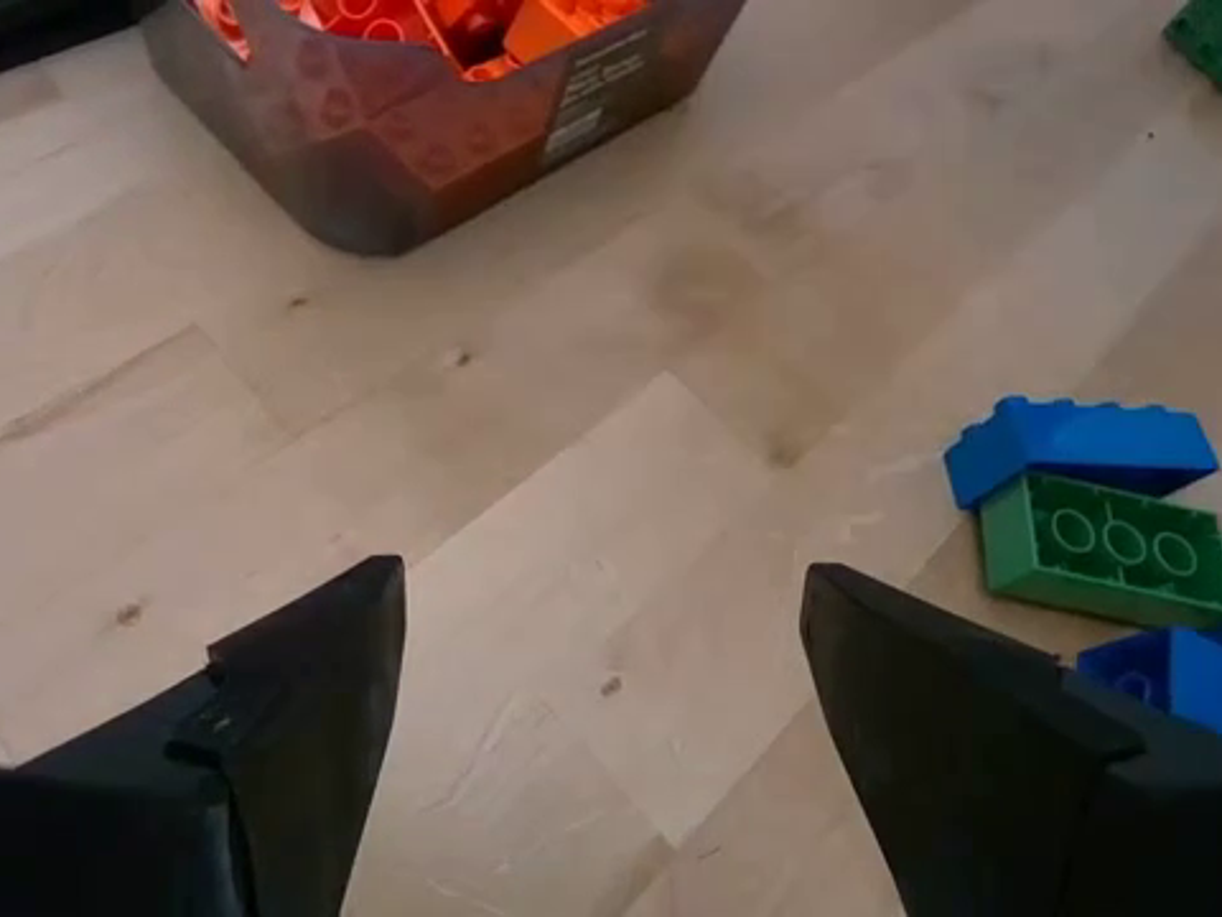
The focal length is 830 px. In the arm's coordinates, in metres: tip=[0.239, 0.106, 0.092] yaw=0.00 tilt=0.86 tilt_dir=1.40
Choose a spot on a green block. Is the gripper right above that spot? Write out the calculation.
Green block: at (1103, 551)
Going straight down, the gripper lands at: (486, 750)
Offset right in the image: about 0.175 m
Offset up in the image: about 0.056 m
Image right, in the arm's axes = (cos(yaw), sin(yaw)) = (cos(0.00), sin(0.00)) = (1.000, 0.000)
Image up, in the arm's axes = (-sin(yaw), cos(yaw)) = (0.000, 1.000)
Move = offset right * image right + offset up * image up = 0.175 * (1.000, 0.000) + 0.056 * (0.000, 1.000) = (0.175, 0.056) m
New position = tip + move = (0.239, 0.106) + (0.175, 0.056) = (0.414, 0.162) m
Length of the move = sqrt(0.175^2 + 0.056^2) = 0.184 m
Lined up (within 0.02 m)? 0.184 >= 0.02, so no
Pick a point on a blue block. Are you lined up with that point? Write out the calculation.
Blue block: at (1139, 449)
Going straight down, the gripper lands at: (486, 750)
Offset right in the image: about 0.185 m
Offset up in the image: about 0.084 m
Image right, in the arm's axes = (cos(yaw), sin(yaw)) = (cos(0.00), sin(0.00)) = (1.000, 0.000)
Image up, in the arm's axes = (-sin(yaw), cos(yaw)) = (0.000, 1.000)
Move = offset right * image right + offset up * image up = 0.185 * (1.000, 0.000) + 0.084 * (0.000, 1.000) = (0.185, 0.084) m
New position = tip + move = (0.239, 0.106) + (0.185, 0.084) = (0.424, 0.190) m
Length of the move = sqrt(0.185^2 + 0.084^2) = 0.203 m
Lined up (within 0.02 m)? 0.203 >= 0.02, so no
